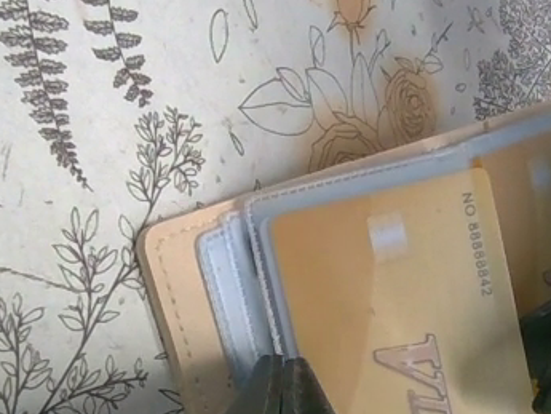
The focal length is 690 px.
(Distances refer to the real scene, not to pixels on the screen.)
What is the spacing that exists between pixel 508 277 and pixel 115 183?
0.303 feet

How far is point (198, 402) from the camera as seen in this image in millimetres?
139

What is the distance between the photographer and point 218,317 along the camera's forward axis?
14.4 cm

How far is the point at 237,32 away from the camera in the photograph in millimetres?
163

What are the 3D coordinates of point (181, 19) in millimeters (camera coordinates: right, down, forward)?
(-20, -39, 151)

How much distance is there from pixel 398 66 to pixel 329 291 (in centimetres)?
8.8

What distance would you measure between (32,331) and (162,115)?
0.169ft

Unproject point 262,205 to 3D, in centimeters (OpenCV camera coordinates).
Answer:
(-0.3, 0.0, 15.2)

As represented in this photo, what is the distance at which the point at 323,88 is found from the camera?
7.21 inches

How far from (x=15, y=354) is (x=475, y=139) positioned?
0.117 meters

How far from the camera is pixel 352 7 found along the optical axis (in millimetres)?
197

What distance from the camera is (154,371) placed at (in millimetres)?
134

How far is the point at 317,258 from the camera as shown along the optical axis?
15.3cm

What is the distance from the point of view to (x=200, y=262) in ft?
0.470

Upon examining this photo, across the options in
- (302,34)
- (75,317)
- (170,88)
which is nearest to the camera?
(75,317)

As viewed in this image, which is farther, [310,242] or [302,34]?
[302,34]

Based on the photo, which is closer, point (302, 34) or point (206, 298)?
point (206, 298)

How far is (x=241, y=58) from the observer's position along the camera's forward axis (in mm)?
163

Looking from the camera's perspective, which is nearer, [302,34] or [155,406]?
[155,406]

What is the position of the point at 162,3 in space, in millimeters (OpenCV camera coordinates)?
(-23, -42, 148)

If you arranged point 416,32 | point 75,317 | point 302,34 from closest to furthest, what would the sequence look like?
point 75,317, point 302,34, point 416,32
